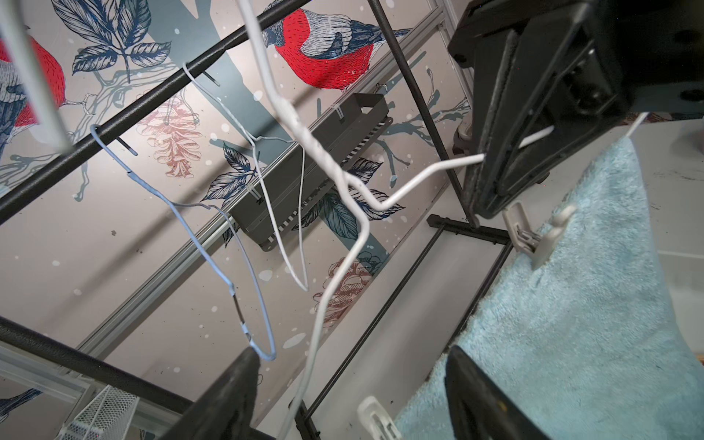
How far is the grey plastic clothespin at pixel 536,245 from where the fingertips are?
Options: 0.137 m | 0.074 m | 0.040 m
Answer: 0.137 m
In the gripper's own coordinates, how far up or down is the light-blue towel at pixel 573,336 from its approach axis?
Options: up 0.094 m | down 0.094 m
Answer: down 0.094 m
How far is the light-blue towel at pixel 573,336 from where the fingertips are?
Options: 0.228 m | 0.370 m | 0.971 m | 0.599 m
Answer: 0.228 m
